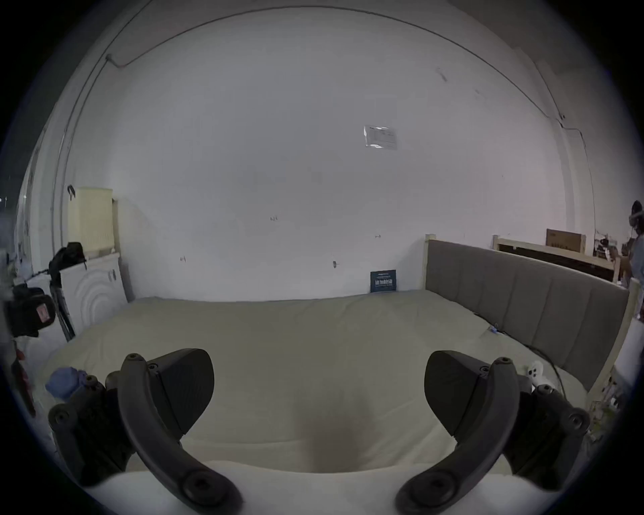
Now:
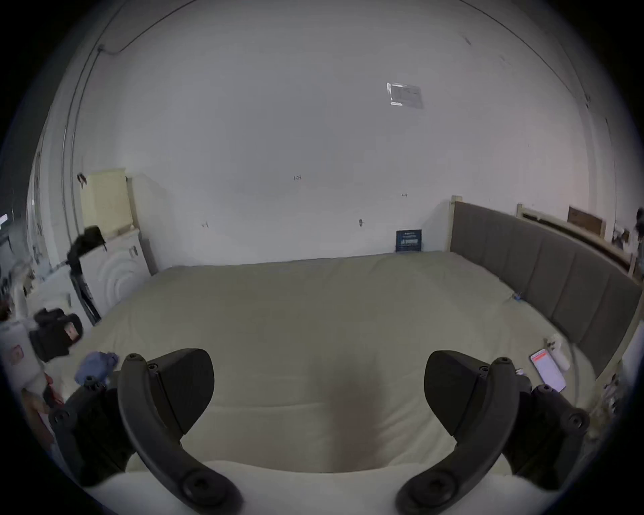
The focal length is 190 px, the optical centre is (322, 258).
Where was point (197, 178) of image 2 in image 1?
[178, 211]
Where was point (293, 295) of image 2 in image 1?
[263, 336]
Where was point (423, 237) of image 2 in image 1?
[397, 277]
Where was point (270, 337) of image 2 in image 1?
[236, 377]
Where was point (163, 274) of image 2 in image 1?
[139, 302]
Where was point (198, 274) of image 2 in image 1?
[173, 307]
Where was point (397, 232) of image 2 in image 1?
[372, 273]
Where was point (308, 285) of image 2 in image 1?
[279, 327]
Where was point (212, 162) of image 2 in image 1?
[193, 196]
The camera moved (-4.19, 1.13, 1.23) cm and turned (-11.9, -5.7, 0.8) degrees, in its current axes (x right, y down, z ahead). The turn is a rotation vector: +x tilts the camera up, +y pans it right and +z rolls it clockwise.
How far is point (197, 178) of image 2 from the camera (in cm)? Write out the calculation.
Match in image 1: (178, 211)
Lens distortion: too large to triangulate
Depth by eye ≈ 95.9 cm
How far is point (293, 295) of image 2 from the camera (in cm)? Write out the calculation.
Match in image 1: (263, 336)
Lens distortion: too large to triangulate
Depth by eye ≈ 73.1 cm
